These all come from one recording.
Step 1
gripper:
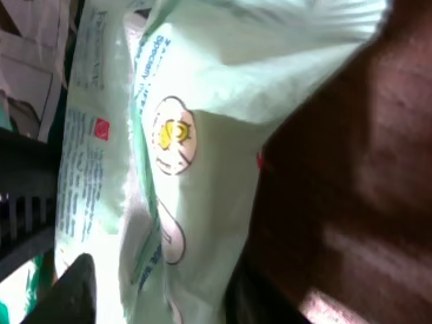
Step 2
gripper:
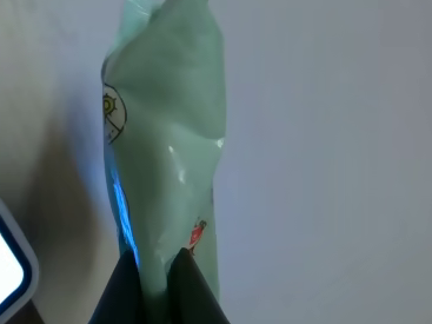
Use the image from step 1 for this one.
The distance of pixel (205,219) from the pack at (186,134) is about 18 mm.
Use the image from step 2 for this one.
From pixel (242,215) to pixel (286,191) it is 34 mm.
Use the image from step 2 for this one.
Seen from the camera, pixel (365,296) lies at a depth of 280 mm.
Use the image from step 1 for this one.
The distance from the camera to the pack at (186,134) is 75 mm.
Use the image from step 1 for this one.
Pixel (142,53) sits 79 mm from the camera.
